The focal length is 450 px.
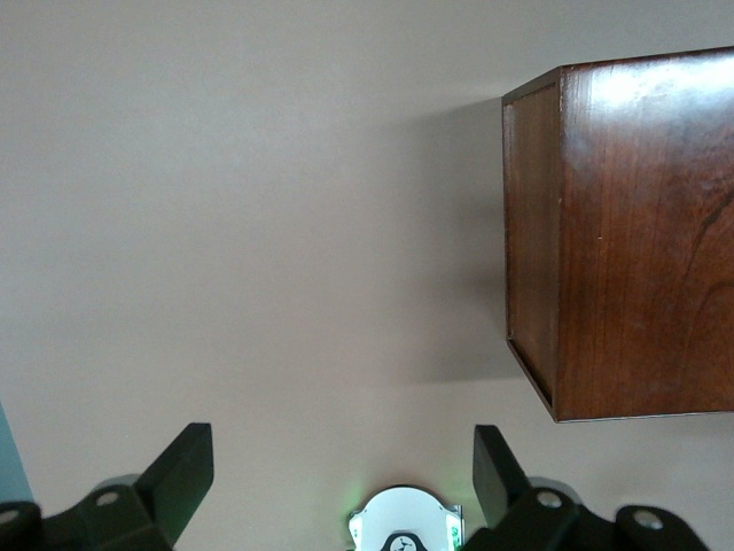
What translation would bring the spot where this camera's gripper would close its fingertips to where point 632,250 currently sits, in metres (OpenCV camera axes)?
(0.257, -0.090, 0.252)

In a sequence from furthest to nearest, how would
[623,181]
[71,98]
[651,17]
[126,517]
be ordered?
[71,98] → [651,17] → [623,181] → [126,517]

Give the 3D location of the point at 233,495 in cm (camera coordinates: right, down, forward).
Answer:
(-24.2, 37.8, 77.7)

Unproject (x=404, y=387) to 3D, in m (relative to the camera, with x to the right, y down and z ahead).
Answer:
(0.053, 0.169, 0.705)

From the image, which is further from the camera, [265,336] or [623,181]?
[265,336]

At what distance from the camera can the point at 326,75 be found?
58.7 cm

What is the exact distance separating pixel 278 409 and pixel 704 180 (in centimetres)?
63.5

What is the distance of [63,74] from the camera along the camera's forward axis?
0.601 metres

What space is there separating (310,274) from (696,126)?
48.2 cm

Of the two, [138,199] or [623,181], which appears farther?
[138,199]

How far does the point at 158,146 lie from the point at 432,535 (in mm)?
716

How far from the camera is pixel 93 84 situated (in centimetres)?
60.3

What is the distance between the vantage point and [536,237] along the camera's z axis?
1.599 feet

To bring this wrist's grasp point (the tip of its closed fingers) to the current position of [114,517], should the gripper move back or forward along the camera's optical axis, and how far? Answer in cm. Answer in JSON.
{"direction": "back", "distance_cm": 6.7}

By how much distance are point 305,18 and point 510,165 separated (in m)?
0.326

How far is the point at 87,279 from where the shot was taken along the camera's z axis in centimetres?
68.0

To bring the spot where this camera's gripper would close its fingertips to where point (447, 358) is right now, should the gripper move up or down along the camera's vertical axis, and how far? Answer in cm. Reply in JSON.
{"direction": "down", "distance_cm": 5.9}

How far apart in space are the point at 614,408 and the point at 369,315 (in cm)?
34.3

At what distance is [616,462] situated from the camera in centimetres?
72.1

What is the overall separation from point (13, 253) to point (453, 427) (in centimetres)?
73.8

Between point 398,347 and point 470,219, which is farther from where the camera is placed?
point 398,347

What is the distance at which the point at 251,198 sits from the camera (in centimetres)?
63.6

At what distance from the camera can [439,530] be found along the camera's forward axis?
0.714 meters

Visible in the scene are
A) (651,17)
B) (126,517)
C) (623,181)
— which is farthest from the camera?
(651,17)

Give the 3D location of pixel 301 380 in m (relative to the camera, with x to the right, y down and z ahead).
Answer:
(-0.111, 0.160, 0.710)

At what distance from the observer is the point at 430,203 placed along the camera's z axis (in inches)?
24.60

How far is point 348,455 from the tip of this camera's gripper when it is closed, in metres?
0.625
